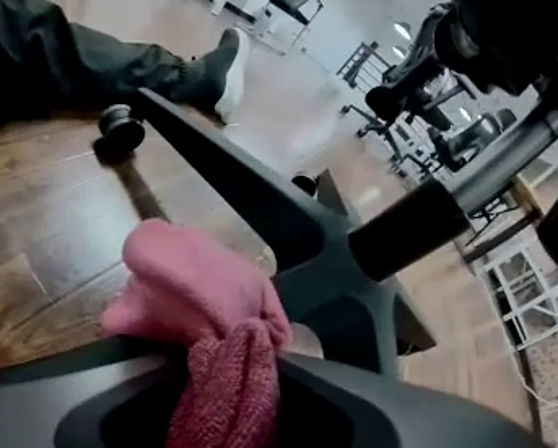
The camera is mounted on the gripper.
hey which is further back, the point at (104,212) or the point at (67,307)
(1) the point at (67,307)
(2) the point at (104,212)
2

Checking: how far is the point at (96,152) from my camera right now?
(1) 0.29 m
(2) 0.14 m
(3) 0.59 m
1

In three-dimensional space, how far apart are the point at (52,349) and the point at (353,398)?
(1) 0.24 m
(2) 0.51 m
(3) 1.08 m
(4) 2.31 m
1

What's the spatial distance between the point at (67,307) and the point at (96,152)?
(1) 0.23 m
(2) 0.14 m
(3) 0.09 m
1

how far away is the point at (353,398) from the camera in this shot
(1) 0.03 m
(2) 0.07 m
2

